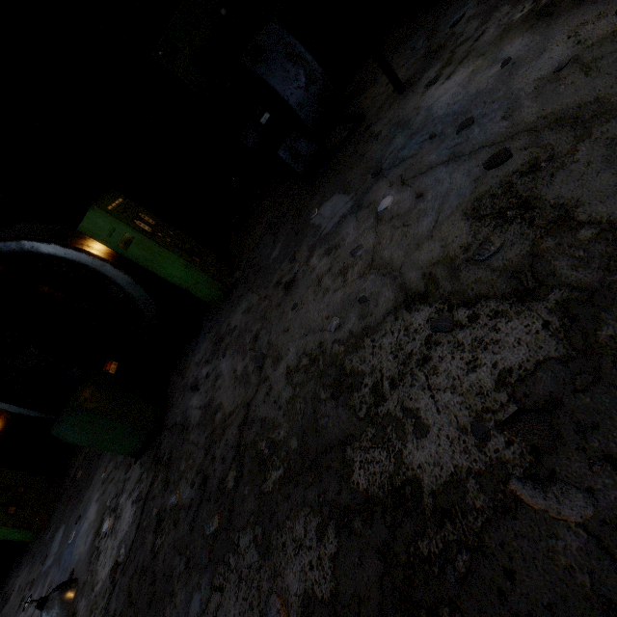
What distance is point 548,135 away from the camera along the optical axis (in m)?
2.18

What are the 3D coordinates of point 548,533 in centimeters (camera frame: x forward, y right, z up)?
(122, 95, -89)

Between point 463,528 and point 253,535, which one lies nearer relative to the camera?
point 463,528

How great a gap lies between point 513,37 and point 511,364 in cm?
349

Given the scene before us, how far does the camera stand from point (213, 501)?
296 centimetres

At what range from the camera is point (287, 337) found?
3.44 metres

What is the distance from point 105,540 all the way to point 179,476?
199cm

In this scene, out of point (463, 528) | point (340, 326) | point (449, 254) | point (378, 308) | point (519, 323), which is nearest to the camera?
point (463, 528)

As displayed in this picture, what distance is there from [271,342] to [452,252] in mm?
2202

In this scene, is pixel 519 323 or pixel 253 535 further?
pixel 253 535

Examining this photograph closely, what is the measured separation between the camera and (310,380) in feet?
9.12

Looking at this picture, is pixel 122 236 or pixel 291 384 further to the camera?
pixel 122 236

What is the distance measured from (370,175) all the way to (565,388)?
10.7ft

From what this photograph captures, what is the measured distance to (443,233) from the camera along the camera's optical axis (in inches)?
96.7

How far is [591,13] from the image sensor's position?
8.05 ft

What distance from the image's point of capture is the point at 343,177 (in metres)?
4.51

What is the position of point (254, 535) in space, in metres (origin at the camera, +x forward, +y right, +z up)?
(2.37, -0.42, -1.74)

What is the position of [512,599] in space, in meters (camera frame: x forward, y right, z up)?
(1.21, 0.80, -1.14)

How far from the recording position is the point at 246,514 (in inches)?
100

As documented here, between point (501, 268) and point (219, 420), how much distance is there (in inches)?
129

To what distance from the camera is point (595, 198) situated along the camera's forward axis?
1.73 m

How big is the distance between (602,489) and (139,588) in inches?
162

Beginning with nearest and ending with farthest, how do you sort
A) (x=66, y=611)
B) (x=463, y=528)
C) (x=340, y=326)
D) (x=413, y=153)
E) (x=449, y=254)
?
1. (x=463, y=528)
2. (x=449, y=254)
3. (x=340, y=326)
4. (x=413, y=153)
5. (x=66, y=611)
